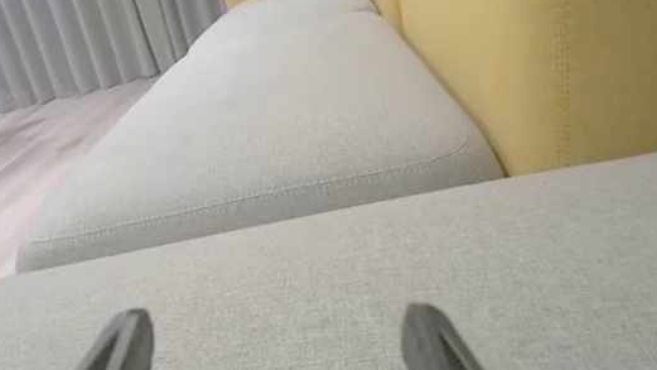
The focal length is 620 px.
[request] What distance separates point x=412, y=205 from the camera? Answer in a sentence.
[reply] It's 453 millimeters away.
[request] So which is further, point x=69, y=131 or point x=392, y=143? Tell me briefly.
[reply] Point x=69, y=131, by depth.
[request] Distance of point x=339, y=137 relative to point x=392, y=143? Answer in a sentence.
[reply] The distance is about 60 millimeters.
